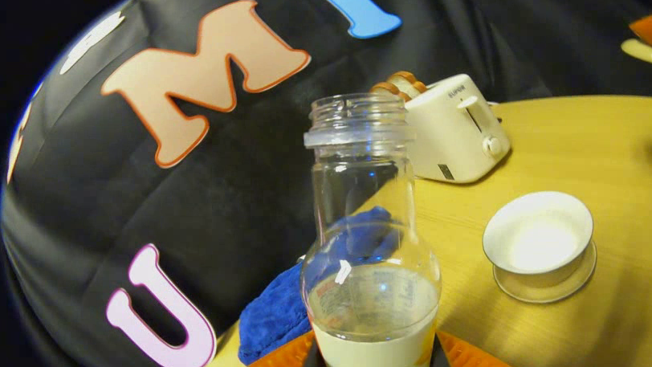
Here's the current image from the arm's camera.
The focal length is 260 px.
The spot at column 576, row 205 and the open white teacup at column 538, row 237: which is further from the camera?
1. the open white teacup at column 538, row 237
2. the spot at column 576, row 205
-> 1
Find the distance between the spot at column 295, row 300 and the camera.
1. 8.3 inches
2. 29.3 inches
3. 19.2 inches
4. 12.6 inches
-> 4
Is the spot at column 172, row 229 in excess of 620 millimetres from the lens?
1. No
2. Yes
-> 1
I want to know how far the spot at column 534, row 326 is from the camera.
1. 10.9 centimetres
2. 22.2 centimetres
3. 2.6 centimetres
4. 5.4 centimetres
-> 1
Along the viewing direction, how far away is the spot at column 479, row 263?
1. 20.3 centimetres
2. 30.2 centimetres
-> 1
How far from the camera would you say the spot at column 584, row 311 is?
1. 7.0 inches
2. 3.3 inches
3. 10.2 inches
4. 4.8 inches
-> 2
